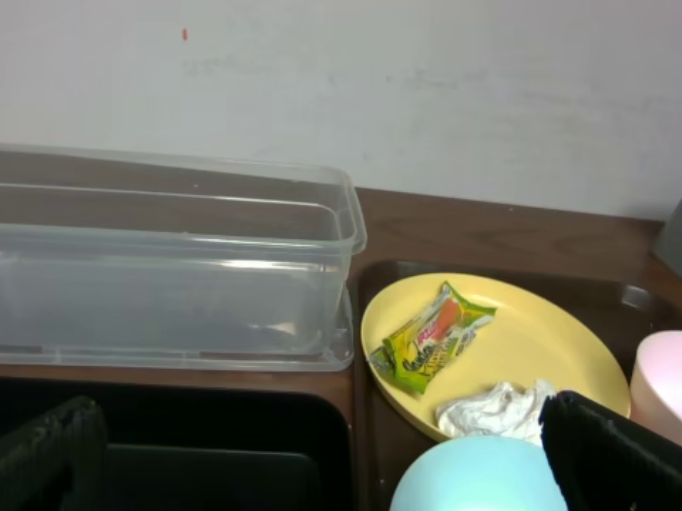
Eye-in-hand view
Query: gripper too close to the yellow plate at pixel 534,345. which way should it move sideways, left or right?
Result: left
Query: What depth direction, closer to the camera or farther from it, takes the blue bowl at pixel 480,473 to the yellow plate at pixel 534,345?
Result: farther
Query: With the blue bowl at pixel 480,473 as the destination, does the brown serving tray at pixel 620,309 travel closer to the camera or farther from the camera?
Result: closer
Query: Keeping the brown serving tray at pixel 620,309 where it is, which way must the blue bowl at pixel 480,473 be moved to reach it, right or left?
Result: right
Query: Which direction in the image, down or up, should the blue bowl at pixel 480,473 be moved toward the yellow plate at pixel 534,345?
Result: up
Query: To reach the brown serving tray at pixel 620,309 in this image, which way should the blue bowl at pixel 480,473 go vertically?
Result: up
